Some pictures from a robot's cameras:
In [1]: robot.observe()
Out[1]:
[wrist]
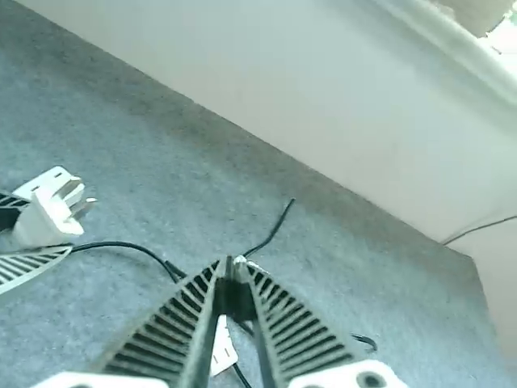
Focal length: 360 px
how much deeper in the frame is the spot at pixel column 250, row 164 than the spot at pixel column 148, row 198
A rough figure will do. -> by 11 centimetres
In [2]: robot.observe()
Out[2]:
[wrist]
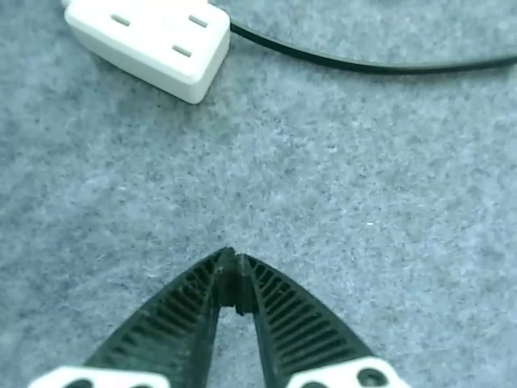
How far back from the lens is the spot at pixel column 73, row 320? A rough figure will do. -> Around 13 centimetres.
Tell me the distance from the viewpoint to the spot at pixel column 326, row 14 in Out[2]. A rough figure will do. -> Depth: 15 centimetres.
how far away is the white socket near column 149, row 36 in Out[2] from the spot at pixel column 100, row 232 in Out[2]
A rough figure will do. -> About 7 centimetres apart.
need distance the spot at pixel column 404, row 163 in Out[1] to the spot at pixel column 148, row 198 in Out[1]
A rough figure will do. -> approx 38 centimetres
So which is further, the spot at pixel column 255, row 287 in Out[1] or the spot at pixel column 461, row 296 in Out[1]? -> The spot at pixel column 461, row 296 in Out[1] lies farther out.
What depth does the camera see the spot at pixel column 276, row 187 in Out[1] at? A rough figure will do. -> 46 centimetres.
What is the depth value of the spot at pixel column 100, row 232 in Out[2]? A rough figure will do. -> It's about 14 centimetres away.
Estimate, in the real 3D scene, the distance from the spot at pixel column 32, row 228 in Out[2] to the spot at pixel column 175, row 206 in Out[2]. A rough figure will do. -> It's about 5 centimetres.
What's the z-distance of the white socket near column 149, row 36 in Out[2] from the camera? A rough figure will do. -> Looks like 12 centimetres.
